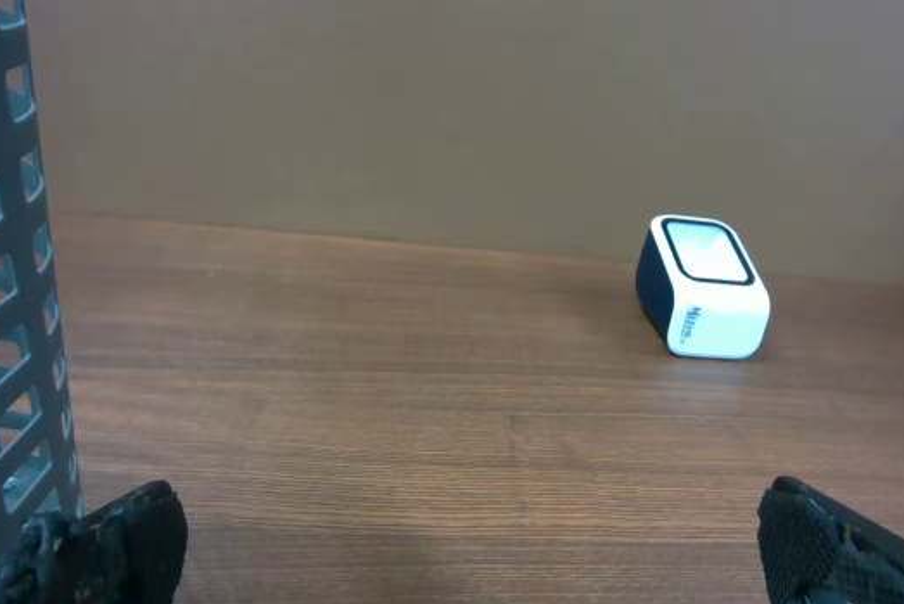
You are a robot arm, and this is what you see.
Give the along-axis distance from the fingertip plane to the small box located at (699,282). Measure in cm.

36.0

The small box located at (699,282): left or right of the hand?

right

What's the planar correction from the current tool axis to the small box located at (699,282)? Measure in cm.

right: 18.5 / down: 11.1

